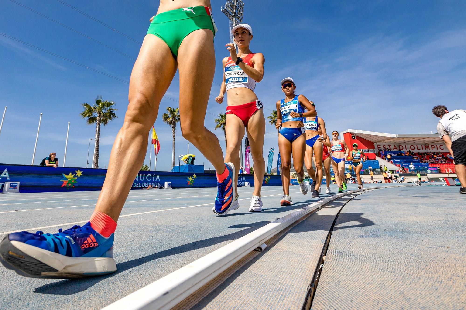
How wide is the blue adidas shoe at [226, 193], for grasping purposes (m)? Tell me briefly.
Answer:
Something like 0.10 m.
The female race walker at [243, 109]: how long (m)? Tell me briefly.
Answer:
Probably 1.36 m.
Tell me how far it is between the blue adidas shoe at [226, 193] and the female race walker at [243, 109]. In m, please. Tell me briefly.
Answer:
0.76 m
